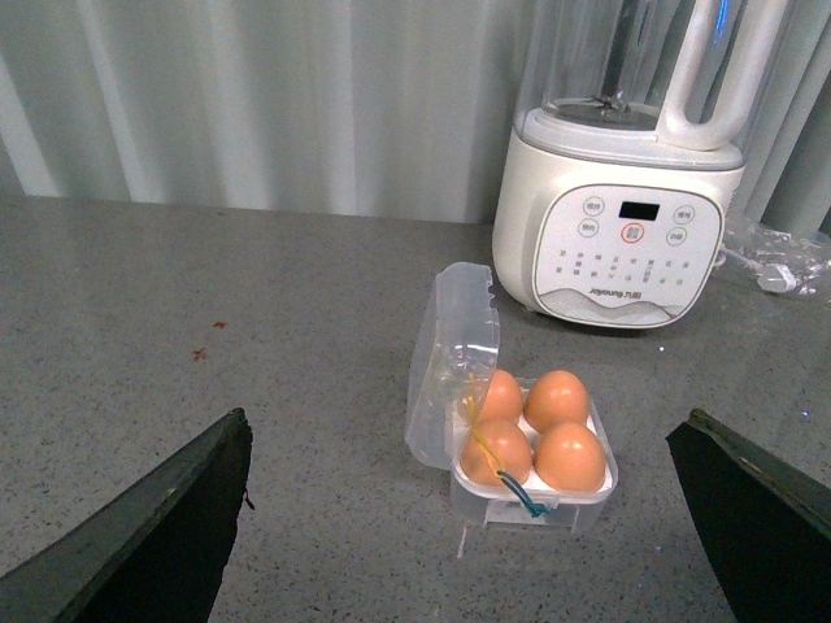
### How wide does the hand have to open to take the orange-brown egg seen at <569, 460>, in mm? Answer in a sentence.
The physical width of the orange-brown egg seen at <569, 460> comes out to 38 mm.

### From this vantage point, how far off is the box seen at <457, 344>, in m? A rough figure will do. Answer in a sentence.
The box seen at <457, 344> appears at a camera distance of 0.24 m.

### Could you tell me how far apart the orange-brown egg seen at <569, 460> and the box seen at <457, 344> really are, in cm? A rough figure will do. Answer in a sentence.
The real-world distance between the orange-brown egg seen at <569, 460> and the box seen at <457, 344> is approximately 11 cm.

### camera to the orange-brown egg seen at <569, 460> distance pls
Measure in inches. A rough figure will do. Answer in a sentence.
In this image, the depth of the orange-brown egg seen at <569, 460> is roughly 11 in.

